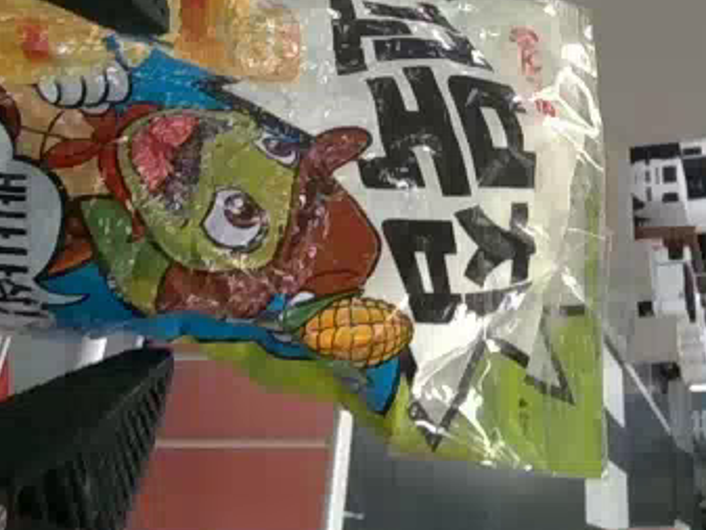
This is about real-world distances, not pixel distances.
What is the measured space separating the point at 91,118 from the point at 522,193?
0.11m

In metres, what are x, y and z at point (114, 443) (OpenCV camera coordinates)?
(-0.038, 0.029, 0.145)

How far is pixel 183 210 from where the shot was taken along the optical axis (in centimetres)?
18.9

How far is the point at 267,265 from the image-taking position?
190mm

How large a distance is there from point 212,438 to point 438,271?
97 mm

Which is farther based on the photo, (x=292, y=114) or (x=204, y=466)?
(x=204, y=466)

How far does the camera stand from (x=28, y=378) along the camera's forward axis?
0.918ft

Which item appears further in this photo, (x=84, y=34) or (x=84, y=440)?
(x=84, y=34)

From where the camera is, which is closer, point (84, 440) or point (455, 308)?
point (84, 440)

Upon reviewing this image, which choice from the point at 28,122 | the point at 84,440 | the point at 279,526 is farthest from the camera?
the point at 279,526

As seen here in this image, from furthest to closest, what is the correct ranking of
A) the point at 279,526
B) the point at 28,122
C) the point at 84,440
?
the point at 279,526, the point at 28,122, the point at 84,440

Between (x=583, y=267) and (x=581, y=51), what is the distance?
0.255 feet

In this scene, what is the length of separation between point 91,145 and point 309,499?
115mm

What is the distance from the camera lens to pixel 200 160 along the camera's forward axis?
0.640ft

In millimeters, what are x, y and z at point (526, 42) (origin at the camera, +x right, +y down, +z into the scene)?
(55, -71, 254)

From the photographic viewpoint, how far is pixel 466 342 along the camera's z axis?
0.21 metres

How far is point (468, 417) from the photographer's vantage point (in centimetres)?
20.9

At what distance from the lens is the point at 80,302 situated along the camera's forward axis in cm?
18.2

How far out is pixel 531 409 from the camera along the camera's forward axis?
0.706 ft

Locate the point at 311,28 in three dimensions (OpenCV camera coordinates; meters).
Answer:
(-0.011, -0.065, 0.227)

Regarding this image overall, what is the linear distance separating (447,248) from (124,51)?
0.298 feet

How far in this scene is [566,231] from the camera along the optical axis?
0.762 feet

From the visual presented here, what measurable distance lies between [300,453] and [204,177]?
94 mm
